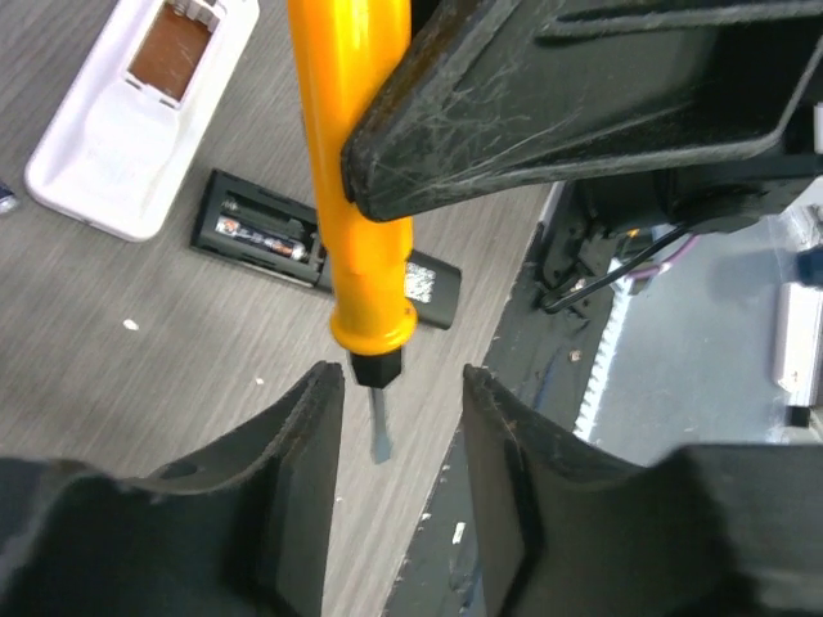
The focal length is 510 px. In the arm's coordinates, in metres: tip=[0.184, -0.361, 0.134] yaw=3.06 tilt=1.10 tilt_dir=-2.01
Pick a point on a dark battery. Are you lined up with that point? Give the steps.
Dark battery: pixel (250, 225)
Going straight down, the gripper lands at: (263, 371)
Error right in the picture ~ -0.014 m
Error up in the picture ~ 0.067 m
Picture right, in the arm's axes = (cos(yaw), sin(yaw)) = (cos(3.06), sin(3.06)) = (-0.997, 0.082)
Picture up, in the arm's axes = (-sin(yaw), cos(yaw)) = (-0.082, -0.997)
Move = error right * picture right + error up * picture up = -0.014 * (-0.997, 0.082) + 0.067 * (-0.082, -0.997) = (0.008, -0.068) m
New position = tip + move = (0.184, -0.361) + (0.008, -0.068) = (0.192, -0.429) m
Length of the move = sqrt(0.008**2 + (-0.068)**2) = 0.068 m
Lined up (within 0.02 m)? 0.068 >= 0.02, so no
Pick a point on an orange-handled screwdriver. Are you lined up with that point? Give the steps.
Orange-handled screwdriver: pixel (350, 44)
Going straight down, the gripper lands at: (263, 371)
Error right in the picture ~ -0.056 m (as if seen from straight overhead; perspective puts the point's pixel right of the landing spot)
Error up in the picture ~ 0.044 m
Picture right, in the arm's axes = (cos(yaw), sin(yaw)) = (cos(3.06), sin(3.06)) = (-0.997, 0.082)
Picture up, in the arm's axes = (-sin(yaw), cos(yaw)) = (-0.082, -0.997)
Move = error right * picture right + error up * picture up = -0.056 * (-0.997, 0.082) + 0.044 * (-0.082, -0.997) = (0.052, -0.048) m
New position = tip + move = (0.184, -0.361) + (0.052, -0.048) = (0.236, -0.409) m
Length of the move = sqrt(0.052**2 + (-0.048)**2) = 0.071 m
Lined up (within 0.02 m)? 0.071 >= 0.02, so no
